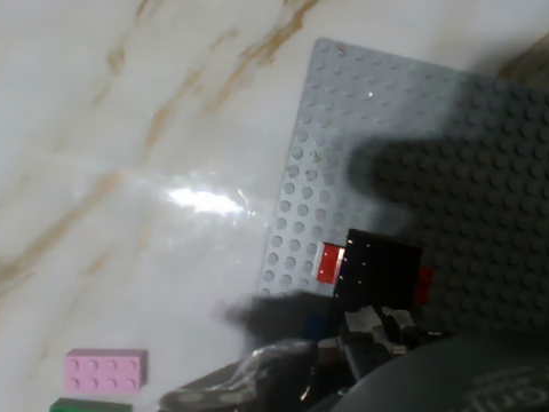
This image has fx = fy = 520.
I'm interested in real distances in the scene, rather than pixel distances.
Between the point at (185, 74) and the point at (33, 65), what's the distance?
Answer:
6.6 centimetres
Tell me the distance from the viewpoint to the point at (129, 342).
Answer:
23.0 centimetres
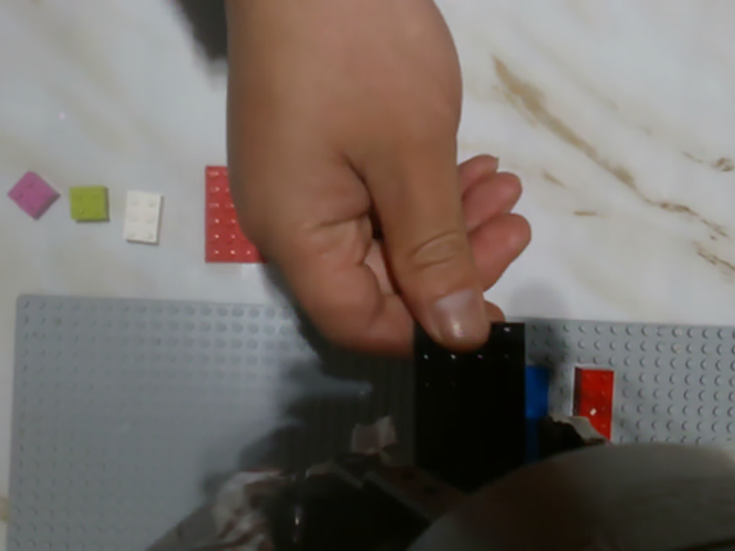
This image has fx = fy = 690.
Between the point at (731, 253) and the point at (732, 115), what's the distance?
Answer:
7.1 centimetres
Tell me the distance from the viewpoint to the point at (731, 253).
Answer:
36.5 centimetres
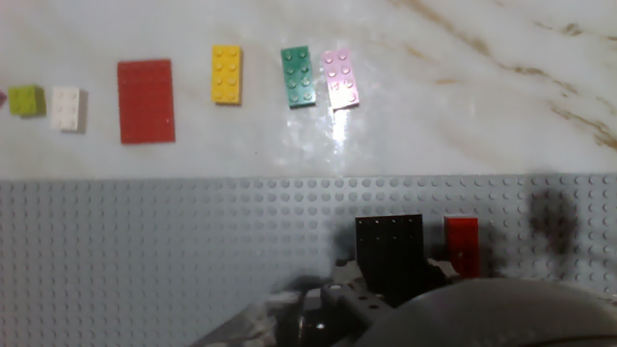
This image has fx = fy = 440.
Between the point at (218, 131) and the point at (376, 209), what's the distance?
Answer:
10.5 centimetres
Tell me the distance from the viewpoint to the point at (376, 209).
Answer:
25.6 centimetres
